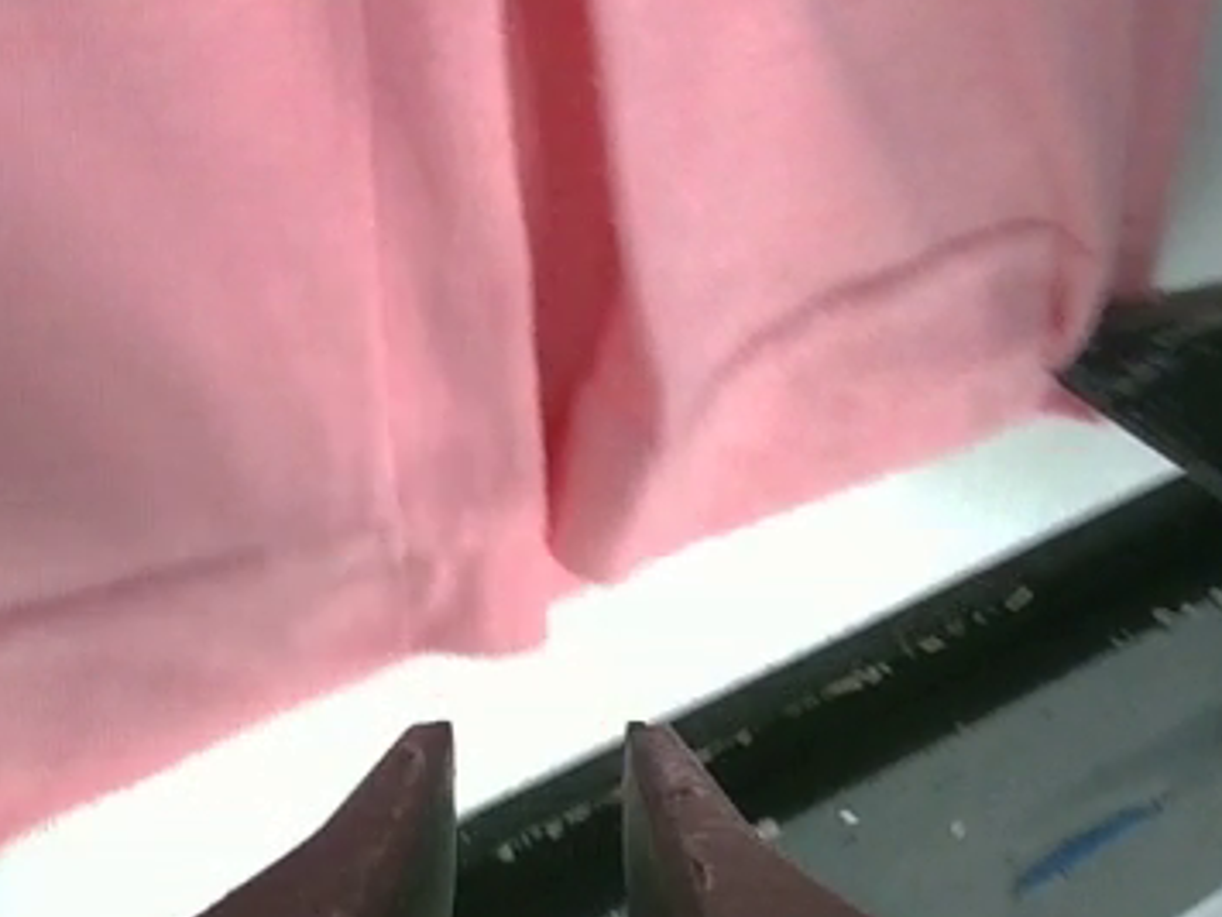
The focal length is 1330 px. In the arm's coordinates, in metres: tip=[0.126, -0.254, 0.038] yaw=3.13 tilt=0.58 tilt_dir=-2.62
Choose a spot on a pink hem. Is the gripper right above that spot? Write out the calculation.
Pink hem: pixel (80, 688)
Going straight down, the gripper lands at: (410, 622)
Error right in the picture ≈ -0.041 m
Error up in the picture ≈ 0.006 m, ignoring height (the point only appears below the landing spot because of the viewpoint)
Picture right, in the arm's axes = (cos(yaw), sin(yaw)) = (cos(3.13), sin(3.13)) = (-1.000, 0.012)
Picture up, in the arm's axes = (-sin(yaw), cos(yaw)) = (-0.012, -1.000)
Move = error right × picture right + error up × picture up = -0.041 × (-1.000, 0.012) + 0.006 × (-0.012, -1.000) = (0.041, -0.006) m
New position = tip + move = (0.126, -0.254) + (0.041, -0.006) = (0.167, -0.260) m
Length of the move = √(0.041² + (-0.006)²) = 0.041 m
Lined up (within 0.02 m)? 0.041 ≥ 0.02, so no
